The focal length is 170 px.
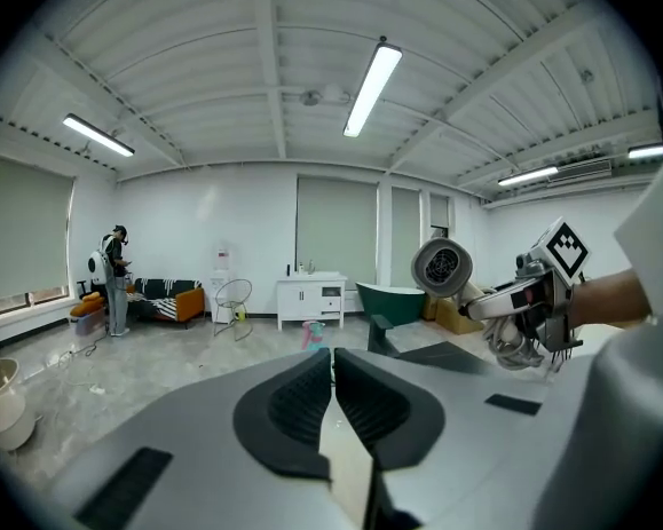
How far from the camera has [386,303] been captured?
2.466m

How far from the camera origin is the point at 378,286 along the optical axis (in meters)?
2.875

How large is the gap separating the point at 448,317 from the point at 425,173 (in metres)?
2.642

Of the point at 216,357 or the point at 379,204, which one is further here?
the point at 379,204

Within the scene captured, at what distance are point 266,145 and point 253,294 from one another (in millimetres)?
2434

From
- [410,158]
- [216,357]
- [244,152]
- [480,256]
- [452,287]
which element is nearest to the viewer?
[452,287]

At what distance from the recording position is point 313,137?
2.211m

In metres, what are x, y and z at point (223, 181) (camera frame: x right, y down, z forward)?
(-1.836, -1.442, 2.499)

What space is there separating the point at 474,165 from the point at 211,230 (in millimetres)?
4801

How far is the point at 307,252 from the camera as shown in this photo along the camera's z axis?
9.614ft

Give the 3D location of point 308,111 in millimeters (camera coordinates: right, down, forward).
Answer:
(-266, -1849, 1663)

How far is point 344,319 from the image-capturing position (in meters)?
2.789

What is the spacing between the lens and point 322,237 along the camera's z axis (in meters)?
2.970

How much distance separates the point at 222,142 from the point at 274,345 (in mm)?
3029

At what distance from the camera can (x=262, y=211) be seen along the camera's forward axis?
8.759 feet

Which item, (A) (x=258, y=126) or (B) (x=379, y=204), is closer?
(A) (x=258, y=126)

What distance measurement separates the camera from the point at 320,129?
202.9cm

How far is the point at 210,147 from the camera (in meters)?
2.097

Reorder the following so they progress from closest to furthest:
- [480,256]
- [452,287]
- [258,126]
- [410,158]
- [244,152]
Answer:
[452,287]
[258,126]
[244,152]
[410,158]
[480,256]

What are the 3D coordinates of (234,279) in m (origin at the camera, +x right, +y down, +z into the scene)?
(-1.580, 0.241, 2.570)

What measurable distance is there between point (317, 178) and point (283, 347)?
275.6 centimetres

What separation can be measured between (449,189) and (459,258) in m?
4.386

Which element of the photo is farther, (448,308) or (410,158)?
(410,158)
